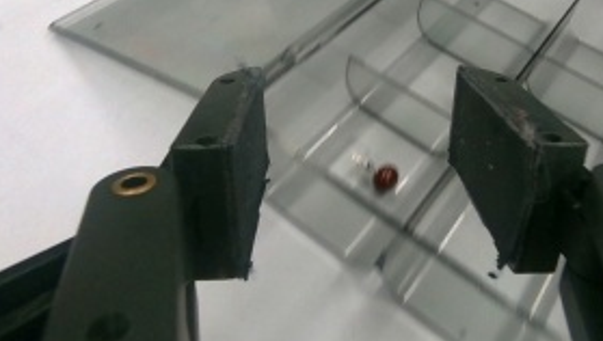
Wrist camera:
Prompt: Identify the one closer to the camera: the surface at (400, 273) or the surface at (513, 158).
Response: The surface at (513, 158)

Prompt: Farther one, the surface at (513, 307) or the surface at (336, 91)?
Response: The surface at (336, 91)

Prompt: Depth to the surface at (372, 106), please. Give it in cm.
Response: About 20.8 cm

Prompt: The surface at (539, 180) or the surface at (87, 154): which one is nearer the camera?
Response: The surface at (539, 180)

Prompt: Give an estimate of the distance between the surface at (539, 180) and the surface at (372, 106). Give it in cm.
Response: About 13.5 cm

